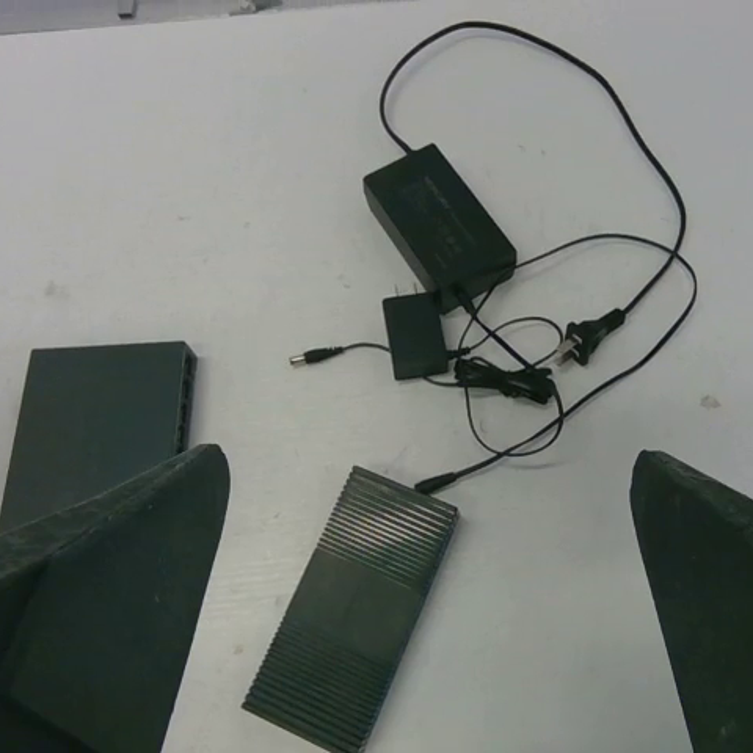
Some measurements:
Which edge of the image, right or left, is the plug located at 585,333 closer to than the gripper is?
right
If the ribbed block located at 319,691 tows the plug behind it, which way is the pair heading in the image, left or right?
left
